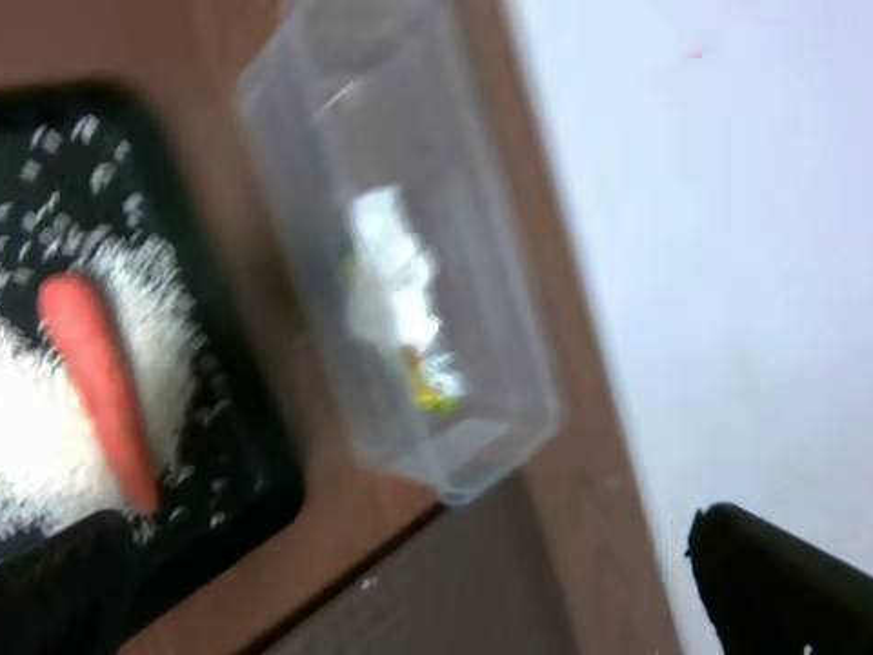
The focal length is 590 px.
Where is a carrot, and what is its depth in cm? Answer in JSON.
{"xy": [73, 302], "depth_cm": 30.1}
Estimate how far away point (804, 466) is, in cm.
57.1
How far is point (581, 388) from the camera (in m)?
0.64
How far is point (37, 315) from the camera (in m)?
0.31
